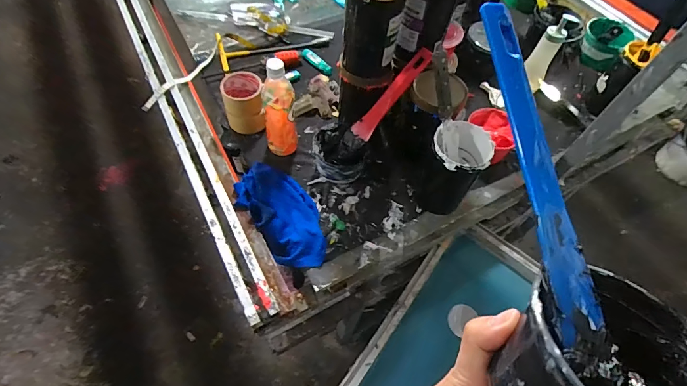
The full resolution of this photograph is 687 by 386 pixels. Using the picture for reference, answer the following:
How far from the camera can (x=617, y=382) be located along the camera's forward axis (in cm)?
19.8

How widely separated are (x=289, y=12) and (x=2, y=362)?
5.523 ft

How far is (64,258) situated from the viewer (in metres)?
1.668

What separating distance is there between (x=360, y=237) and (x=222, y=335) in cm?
98.3

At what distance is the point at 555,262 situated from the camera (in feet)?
0.702

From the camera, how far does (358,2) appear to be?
0.606 meters

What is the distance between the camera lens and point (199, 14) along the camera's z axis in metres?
1.010

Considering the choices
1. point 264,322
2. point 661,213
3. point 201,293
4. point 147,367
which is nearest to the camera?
point 264,322

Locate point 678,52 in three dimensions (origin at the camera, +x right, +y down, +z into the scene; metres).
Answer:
(0.454, -0.191, 0.503)

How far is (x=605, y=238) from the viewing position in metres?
1.792

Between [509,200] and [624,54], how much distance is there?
16.15 inches

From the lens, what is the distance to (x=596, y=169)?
100.5 centimetres

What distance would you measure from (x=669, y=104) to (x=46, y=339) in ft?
7.535

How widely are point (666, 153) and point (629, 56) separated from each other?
1445 mm

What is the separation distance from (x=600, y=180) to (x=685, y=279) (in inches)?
23.74

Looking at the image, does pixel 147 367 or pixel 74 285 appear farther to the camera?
pixel 74 285

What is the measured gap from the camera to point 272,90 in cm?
71.1

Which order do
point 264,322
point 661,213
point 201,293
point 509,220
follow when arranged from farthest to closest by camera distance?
point 661,213 → point 201,293 → point 509,220 → point 264,322

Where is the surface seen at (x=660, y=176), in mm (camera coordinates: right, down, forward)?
(1651, -87, 1935)

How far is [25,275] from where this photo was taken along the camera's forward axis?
68.21 inches

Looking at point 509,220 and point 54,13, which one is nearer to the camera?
point 509,220

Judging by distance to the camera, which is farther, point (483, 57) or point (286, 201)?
point (483, 57)

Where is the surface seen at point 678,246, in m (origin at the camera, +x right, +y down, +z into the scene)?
(1.494, 0.239, 1.655)
